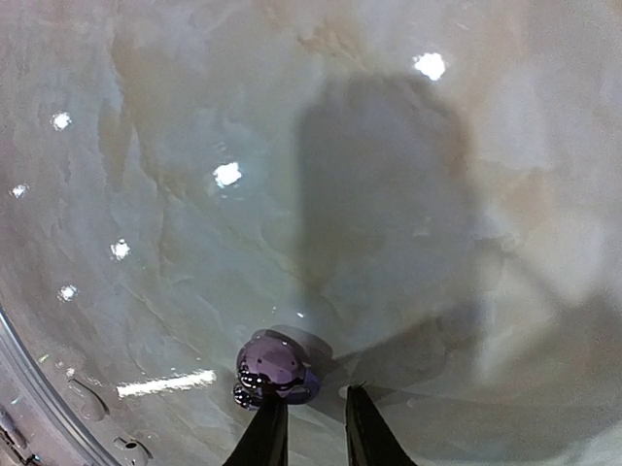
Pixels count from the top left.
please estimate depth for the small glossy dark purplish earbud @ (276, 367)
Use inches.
3.5in
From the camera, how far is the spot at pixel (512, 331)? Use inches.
2.9in
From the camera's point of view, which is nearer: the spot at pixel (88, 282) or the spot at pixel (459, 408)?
The spot at pixel (459, 408)
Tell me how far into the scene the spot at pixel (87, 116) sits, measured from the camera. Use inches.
3.5in
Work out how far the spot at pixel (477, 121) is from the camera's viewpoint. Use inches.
2.4in
